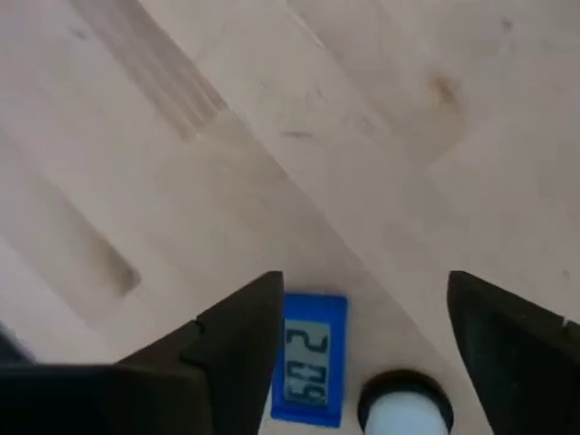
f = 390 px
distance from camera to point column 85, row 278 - 8.5 inches
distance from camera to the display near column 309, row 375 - 7.2 inches
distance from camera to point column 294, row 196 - 7.1 inches
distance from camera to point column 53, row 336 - 9.1 inches
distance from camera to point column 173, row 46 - 6.9 inches
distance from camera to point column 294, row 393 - 7.3 inches
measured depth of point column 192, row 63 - 6.9 inches
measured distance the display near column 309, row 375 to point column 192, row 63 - 5.9 inches
